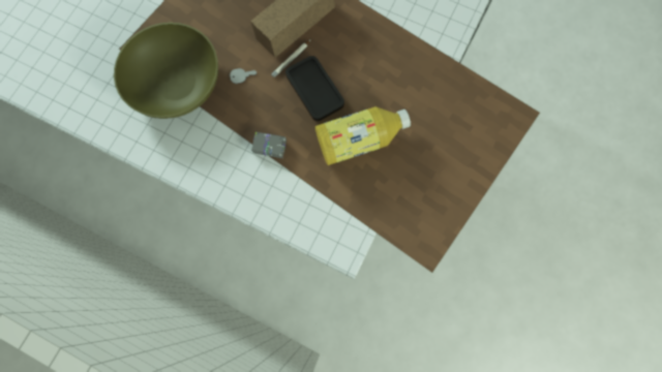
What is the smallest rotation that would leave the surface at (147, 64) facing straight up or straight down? 35 degrees
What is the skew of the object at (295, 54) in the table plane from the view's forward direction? 47 degrees
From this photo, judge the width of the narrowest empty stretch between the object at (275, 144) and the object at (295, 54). 11.3 centimeters
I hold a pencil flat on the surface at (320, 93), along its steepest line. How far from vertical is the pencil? 90 degrees
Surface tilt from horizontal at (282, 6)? 0 degrees
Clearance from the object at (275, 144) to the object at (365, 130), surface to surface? 5.3 centimeters
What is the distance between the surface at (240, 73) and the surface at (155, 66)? 15.6 centimeters
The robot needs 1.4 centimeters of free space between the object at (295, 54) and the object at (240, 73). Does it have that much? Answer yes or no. yes
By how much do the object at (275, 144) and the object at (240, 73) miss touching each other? 10.6 centimeters
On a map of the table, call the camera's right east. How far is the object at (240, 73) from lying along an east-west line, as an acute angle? 12 degrees
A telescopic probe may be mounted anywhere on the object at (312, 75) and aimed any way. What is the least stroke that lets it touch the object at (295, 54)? 0.9 centimeters
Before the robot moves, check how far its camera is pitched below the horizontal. 76 degrees
